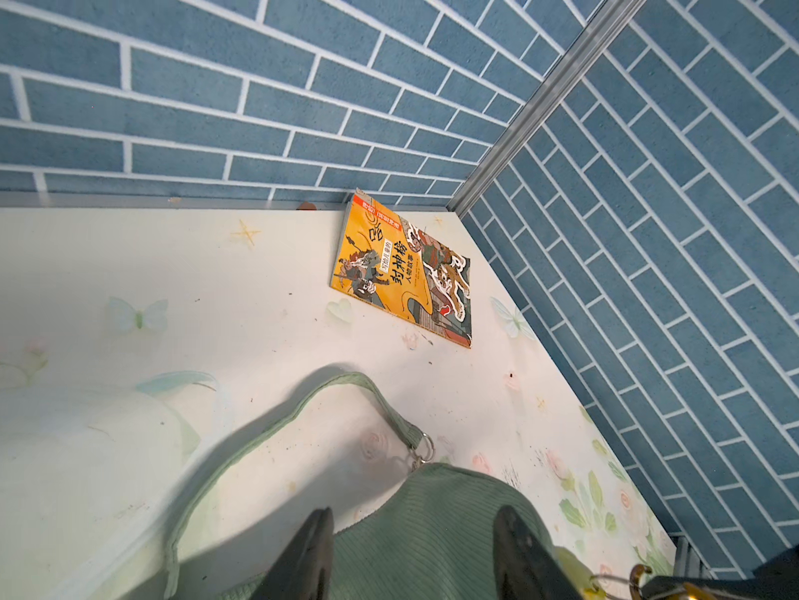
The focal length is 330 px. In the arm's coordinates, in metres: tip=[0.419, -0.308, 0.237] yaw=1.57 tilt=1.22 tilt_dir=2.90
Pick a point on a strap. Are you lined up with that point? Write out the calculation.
Strap: pixel (408, 432)
Where the gripper would land if lowered vertically: (241, 574)
Offset right in the image ≈ 0.137 m
Offset up in the image ≈ 0.126 m
Image right, in the arm's axes = (cos(yaw), sin(yaw)) = (cos(1.57), sin(1.57)) = (0.001, 1.000)
Image up, in the arm's axes = (-sin(yaw), cos(yaw)) = (-1.000, 0.001)
Move = offset right × image right + offset up × image up = 0.137 × (0.001, 1.000) + 0.126 × (-1.000, 0.001) = (-0.126, 0.137) m
Target = tip + move = (0.419, -0.308) + (-0.126, 0.137) = (0.293, -0.171) m
Distance to move = √((-0.126)² + 0.137²) = 0.186 m
Lined up (within 0.02 m)? 0.186 ≥ 0.02, so no
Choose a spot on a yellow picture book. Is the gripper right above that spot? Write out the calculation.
Yellow picture book: pixel (395, 267)
Where the gripper would land if lowered vertically: (241, 574)
Offset right in the image ≈ 0.101 m
Offset up in the image ≈ 0.340 m
Image right, in the arm's axes = (cos(yaw), sin(yaw)) = (cos(1.57), sin(1.57)) = (0.001, 1.000)
Image up, in the arm's axes = (-sin(yaw), cos(yaw)) = (-1.000, 0.001)
Move = offset right × image right + offset up × image up = 0.101 × (0.001, 1.000) + 0.340 × (-1.000, 0.001) = (-0.340, 0.101) m
Target = tip + move = (0.419, -0.308) + (-0.340, 0.101) = (0.079, -0.207) m
Distance to move = √((-0.340)² + 0.101²) = 0.355 m
Lined up (within 0.02 m)? 0.355 ≥ 0.02, so no
